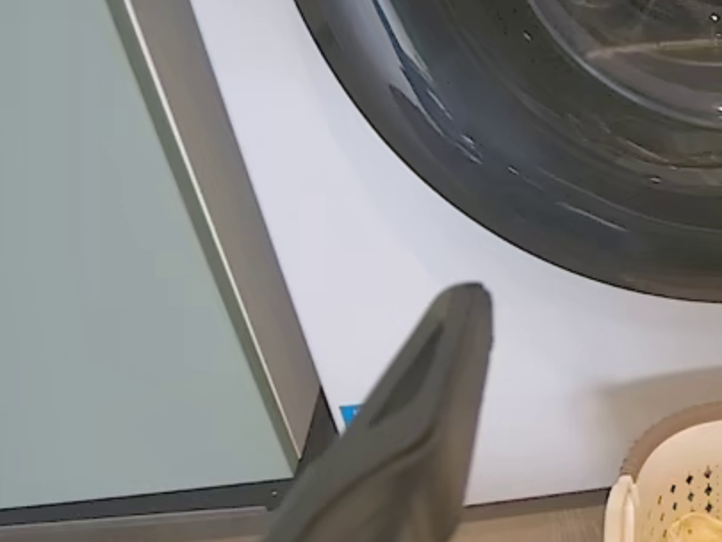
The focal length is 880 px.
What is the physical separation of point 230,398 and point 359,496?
578mm

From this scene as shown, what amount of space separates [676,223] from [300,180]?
0.213 meters

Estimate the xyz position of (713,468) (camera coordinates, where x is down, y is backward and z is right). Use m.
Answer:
(0.136, -0.563, 0.228)

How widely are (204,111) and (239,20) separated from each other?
0.224 feet

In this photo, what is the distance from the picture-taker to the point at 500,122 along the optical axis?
1.503 feet

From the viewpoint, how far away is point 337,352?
0.614 m

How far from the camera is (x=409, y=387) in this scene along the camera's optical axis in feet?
0.310

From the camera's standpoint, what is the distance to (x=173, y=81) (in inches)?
20.12

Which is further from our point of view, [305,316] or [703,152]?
[305,316]

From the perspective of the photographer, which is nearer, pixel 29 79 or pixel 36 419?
pixel 29 79

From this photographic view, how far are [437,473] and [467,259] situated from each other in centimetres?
46.4

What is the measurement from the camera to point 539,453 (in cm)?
65.5

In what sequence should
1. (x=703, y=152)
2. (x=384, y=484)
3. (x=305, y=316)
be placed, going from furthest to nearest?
(x=305, y=316), (x=703, y=152), (x=384, y=484)

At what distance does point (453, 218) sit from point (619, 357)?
6.17 inches

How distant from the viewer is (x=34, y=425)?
0.688 meters

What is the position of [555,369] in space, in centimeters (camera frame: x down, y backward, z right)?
(6.9, -59.8, 12.8)

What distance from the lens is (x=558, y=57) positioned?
0.452m

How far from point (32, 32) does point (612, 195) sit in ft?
0.991

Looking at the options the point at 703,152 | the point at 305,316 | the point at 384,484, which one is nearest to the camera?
the point at 384,484

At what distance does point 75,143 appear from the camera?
538 mm

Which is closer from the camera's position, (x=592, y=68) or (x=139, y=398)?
(x=592, y=68)

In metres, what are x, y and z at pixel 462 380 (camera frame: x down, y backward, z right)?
(0.012, -0.096, 0.011)

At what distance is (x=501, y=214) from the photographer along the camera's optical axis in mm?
481
